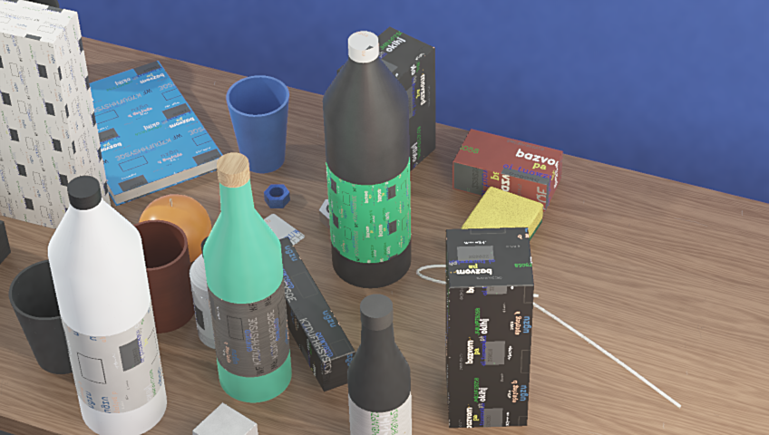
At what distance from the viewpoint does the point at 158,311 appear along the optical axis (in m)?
1.97

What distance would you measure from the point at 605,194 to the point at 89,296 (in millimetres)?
663

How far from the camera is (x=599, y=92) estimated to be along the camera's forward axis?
2351 mm

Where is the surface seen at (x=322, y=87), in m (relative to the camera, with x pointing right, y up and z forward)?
(-0.084, 0.177, 2.531)

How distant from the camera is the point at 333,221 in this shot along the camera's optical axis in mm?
1992

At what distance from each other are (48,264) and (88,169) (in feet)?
0.52

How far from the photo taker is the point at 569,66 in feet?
7.68

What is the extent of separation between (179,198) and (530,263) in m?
0.46

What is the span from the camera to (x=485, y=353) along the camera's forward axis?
1.81 m

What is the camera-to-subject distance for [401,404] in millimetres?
1762

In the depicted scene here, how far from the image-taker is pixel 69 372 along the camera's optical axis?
1953mm

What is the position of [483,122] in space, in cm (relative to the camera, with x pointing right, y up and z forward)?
(13.1, 12.5, 246.2)

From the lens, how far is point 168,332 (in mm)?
1992

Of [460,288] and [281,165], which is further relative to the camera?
[281,165]

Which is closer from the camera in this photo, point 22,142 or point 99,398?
point 99,398

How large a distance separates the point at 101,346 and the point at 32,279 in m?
0.18

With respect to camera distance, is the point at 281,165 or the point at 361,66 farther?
the point at 281,165
